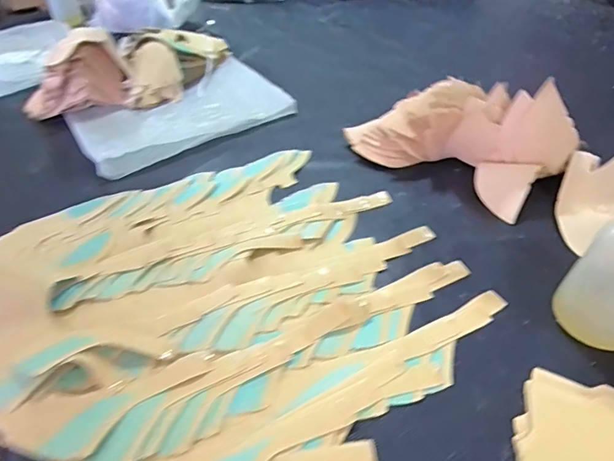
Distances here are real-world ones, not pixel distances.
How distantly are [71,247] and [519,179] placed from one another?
481 mm

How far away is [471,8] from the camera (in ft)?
2.975

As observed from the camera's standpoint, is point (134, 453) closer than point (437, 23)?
Yes

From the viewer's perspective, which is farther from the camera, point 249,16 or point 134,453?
point 249,16

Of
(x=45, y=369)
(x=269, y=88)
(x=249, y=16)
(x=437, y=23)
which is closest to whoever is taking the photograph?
(x=45, y=369)

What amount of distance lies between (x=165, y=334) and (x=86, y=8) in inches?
42.78

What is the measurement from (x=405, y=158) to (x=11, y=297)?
43.7 centimetres

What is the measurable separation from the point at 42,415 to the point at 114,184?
30.4 cm

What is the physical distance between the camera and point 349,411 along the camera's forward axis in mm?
316

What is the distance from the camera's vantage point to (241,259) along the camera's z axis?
1.390 ft

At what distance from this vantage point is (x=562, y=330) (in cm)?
35.3

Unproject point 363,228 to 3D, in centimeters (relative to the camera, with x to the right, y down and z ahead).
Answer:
(6.0, -0.2, 45.8)

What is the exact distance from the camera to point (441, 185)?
50.7cm

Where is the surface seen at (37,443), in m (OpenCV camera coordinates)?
(-0.192, 0.151, 0.311)

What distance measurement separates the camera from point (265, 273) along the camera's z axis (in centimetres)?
40.9

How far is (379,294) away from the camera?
0.392 m

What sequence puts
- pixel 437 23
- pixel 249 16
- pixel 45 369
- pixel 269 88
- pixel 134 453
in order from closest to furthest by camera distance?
pixel 134 453 → pixel 45 369 → pixel 269 88 → pixel 437 23 → pixel 249 16

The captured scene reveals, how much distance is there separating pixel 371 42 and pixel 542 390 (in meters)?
0.694

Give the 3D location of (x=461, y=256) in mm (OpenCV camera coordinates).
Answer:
(150, 25, 424)

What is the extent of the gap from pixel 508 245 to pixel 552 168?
11.2 centimetres

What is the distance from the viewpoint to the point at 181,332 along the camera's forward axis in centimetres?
36.9

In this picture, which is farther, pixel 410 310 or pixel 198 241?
pixel 198 241

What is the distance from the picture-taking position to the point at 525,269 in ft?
1.329
